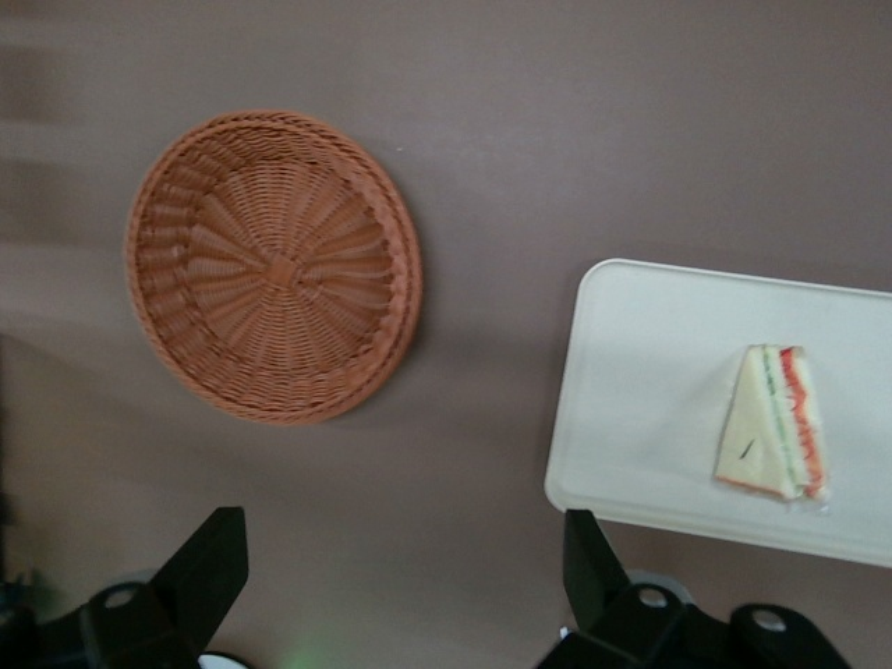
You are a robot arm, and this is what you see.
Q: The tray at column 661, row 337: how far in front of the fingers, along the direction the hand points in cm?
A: 35.9
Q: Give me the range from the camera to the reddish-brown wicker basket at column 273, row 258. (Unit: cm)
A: 54.0
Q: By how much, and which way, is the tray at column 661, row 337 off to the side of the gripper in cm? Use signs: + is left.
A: -21.8
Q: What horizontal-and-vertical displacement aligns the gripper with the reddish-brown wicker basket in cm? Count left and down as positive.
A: [16.2, -7.2]
